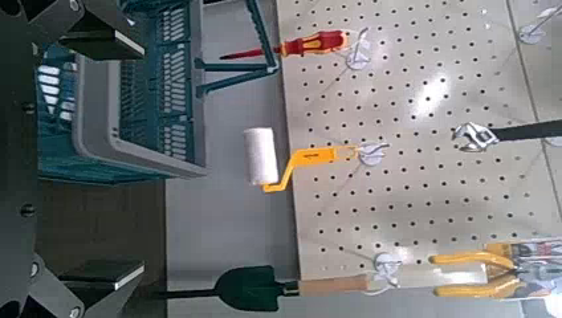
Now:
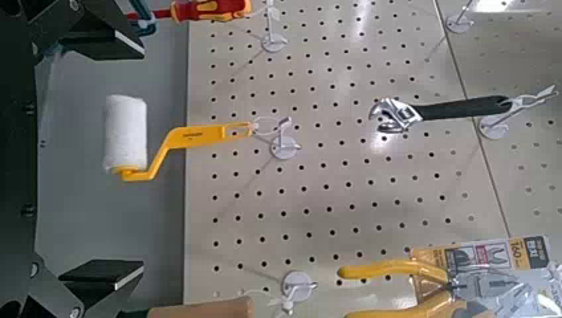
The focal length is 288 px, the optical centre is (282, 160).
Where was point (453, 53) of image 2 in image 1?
[524, 65]
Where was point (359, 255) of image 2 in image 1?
[434, 241]
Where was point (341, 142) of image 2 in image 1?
[418, 150]
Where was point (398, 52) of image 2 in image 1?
[470, 66]
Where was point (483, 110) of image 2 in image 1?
[552, 132]
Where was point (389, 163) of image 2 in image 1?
[460, 168]
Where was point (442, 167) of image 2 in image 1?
[507, 171]
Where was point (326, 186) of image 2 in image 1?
[407, 187]
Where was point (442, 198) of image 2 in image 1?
[505, 197]
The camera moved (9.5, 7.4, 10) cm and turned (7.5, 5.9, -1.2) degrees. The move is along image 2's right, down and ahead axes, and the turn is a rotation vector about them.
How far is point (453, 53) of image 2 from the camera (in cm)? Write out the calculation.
Match in image 1: (524, 65)
Lens distortion: small
Without the rotation = (524, 65) rotated by (-7.5, -5.9, 1.2) degrees = (472, 115)
Disparity in y = 115 − 53 = 62 px
Pixels from centre = 115 − 160 = -45 px
Depth = (focal length × move down − pixels from centre × move ahead) / disparity = (288 × 7.4 − (-45) × 10) / 62 = (2131.2 − (-450)) / 62 = 2581.2 / 62 = 41.6 cm
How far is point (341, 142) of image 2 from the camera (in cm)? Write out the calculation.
Match in image 1: (418, 150)
Lens distortion: small
Without the rotation = (418, 150) rotated by (-7.5, -5.9, 1.2) degrees = (384, 190)
Disparity in y = 190 − 142 = 48 px
Pixels from centre = 190 − 160 = 30 px
Depth = (focal length × move down − pixels from centre × move ahead) / disparity = (288 × 7.4 − 30 × 10) / 48 = (2131.2 − 300) / 48 = 1831.2 / 48 = 38.1 cm
